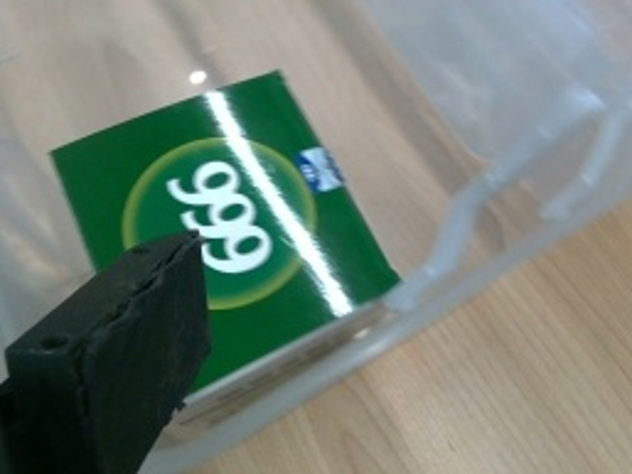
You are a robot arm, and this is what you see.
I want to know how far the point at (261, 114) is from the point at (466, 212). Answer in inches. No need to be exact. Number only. 5
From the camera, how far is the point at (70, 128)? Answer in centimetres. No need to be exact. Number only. 27
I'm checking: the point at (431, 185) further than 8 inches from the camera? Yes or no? Yes.
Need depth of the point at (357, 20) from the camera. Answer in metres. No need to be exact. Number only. 0.30
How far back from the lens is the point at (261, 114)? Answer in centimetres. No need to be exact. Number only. 18
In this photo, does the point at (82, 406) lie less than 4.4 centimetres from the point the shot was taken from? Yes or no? No.
